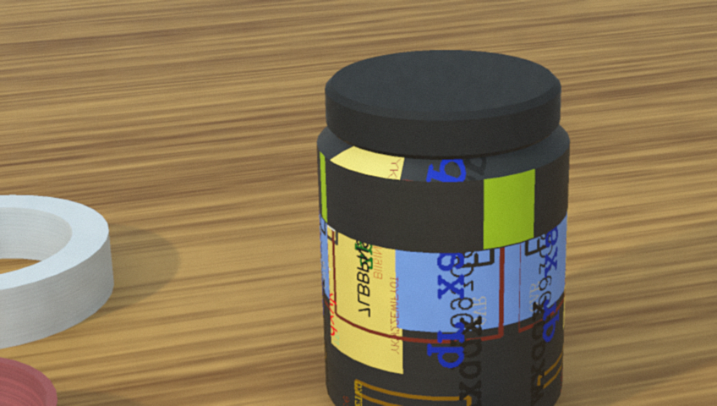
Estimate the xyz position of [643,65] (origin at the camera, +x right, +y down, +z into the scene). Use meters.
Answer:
(0.179, -0.086, 0.865)

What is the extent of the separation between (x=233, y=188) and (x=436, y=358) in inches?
10.58

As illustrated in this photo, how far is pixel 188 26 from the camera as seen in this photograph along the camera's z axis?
991mm

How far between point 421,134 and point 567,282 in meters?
0.180

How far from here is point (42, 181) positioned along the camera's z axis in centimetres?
69.4

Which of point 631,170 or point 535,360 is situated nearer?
point 535,360

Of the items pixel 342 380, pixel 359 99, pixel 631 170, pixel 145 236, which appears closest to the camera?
pixel 359 99

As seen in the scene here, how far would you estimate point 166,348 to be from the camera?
0.518 m

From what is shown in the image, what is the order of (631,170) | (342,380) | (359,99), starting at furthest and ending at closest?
(631,170) > (342,380) > (359,99)

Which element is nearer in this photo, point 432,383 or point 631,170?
point 432,383

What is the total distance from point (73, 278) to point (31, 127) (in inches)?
10.46

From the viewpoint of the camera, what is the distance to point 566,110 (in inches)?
30.81

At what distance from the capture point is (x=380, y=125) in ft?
1.350

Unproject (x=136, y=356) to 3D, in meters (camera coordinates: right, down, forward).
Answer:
(-0.083, 0.057, 0.513)

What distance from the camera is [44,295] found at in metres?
0.524

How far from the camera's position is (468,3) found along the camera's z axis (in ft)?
3.400

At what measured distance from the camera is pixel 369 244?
0.424 m

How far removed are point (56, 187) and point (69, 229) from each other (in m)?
0.116

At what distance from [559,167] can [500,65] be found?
4.5cm

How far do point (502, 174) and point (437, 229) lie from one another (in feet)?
0.084

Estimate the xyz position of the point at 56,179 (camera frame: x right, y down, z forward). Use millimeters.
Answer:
(-153, -12, 696)

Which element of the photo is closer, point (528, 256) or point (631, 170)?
point (528, 256)

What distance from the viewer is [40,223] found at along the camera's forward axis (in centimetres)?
59.2
